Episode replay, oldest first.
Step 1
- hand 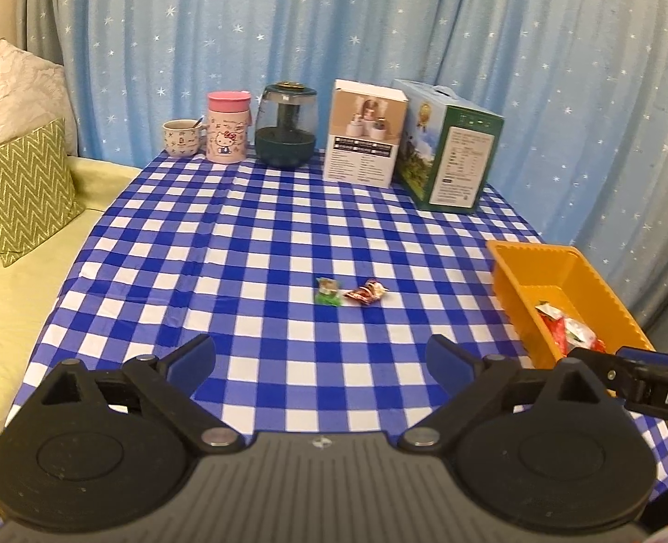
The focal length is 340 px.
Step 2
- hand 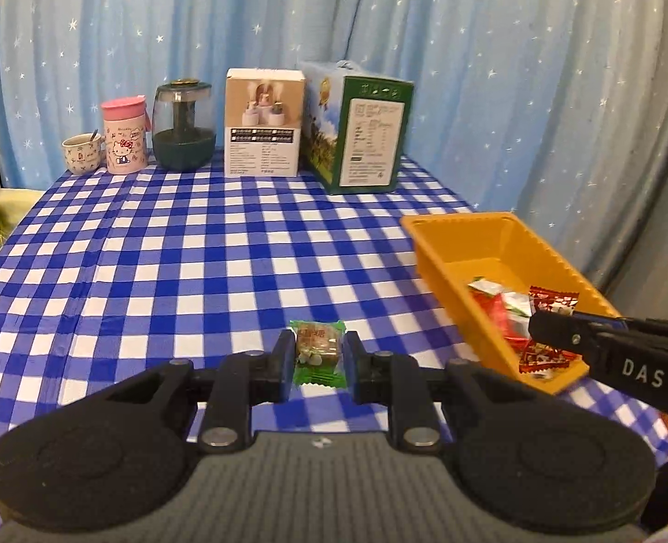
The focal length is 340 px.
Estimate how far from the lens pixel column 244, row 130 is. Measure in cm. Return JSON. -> {"result_cm": 54.7}
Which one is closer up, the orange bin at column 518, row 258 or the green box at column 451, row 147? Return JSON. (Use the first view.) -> {"result": "orange bin"}
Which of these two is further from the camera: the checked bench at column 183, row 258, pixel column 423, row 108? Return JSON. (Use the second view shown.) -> {"result": "pixel column 423, row 108"}
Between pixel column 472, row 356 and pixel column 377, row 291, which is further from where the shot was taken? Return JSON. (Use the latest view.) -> {"result": "pixel column 377, row 291"}
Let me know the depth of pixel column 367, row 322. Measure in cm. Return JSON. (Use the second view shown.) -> {"result_cm": 36.6}
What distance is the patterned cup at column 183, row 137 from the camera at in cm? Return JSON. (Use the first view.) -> {"result_cm": 62.1}
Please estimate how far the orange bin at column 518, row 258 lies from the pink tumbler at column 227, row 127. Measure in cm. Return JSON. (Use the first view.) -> {"result_cm": 57.5}
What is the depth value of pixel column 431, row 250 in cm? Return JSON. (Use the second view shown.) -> {"result_cm": 37.3}
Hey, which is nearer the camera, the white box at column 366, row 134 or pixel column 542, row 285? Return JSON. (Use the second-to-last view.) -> {"result": "pixel column 542, row 285"}
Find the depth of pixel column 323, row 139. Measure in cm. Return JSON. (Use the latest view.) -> {"result_cm": 56.6}
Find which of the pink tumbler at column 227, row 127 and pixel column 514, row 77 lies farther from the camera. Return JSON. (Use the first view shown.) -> {"result": "pixel column 514, row 77"}
